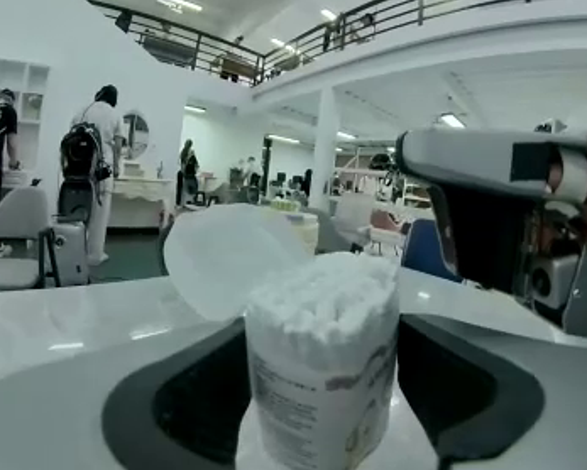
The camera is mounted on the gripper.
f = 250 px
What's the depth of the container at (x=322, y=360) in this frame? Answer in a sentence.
Measured from the camera, the container at (x=322, y=360) is 11.7cm away.
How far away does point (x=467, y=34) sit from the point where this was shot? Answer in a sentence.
The estimated depth of point (x=467, y=34) from the camera is 174.3cm.
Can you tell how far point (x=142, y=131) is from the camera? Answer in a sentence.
In camera coordinates, point (x=142, y=131) has a depth of 281.0cm.
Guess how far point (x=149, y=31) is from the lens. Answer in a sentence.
Along the camera's viewing axis, point (x=149, y=31) is 373.9cm out.
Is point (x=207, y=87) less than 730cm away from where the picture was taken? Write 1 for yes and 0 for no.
1
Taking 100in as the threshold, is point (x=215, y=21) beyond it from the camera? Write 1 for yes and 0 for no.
1
